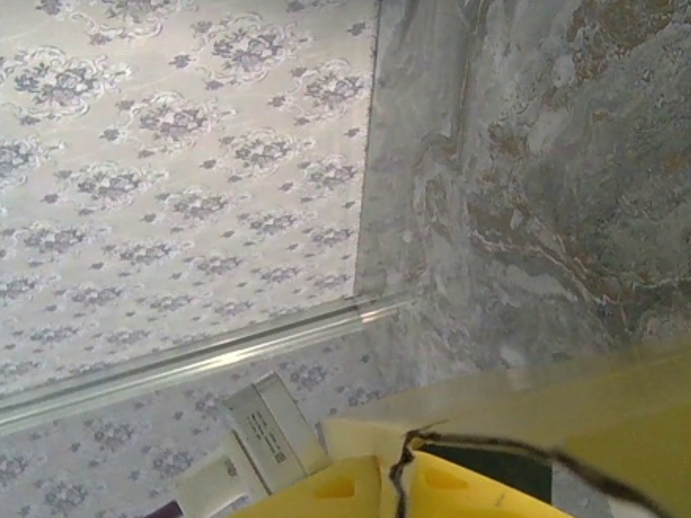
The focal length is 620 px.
Prompt: Tell me the distance between the camera and point (380, 157). No need to be exact. Spell it out.
Response: fifty-four centimetres

Prompt: Tell me the distance between the camera and point (434, 116). No need to be exact. Spell it out.
Response: thirty-nine centimetres

Prompt: Tell me the distance between the camera and point (228, 237). No need to be exact. Spell it out.
Response: sixty-four centimetres

Prompt: Tell me the distance between the camera and point (661, 98). No need to be exact. Spell it out.
Response: nineteen centimetres

